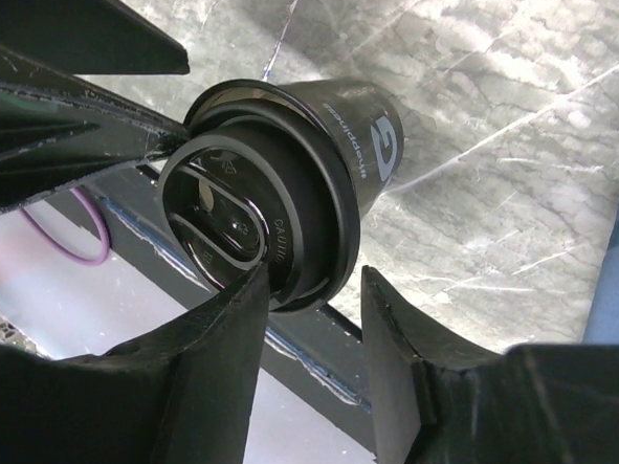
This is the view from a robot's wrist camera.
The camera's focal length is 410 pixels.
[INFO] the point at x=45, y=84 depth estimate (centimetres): 11.5
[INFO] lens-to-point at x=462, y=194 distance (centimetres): 22.9
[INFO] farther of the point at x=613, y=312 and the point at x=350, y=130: point at x=613, y=312
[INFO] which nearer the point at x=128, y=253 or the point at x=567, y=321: point at x=567, y=321
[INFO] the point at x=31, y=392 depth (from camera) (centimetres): 3.9
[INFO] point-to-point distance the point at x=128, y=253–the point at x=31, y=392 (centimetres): 40.9
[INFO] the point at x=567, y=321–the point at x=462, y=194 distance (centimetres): 9.9
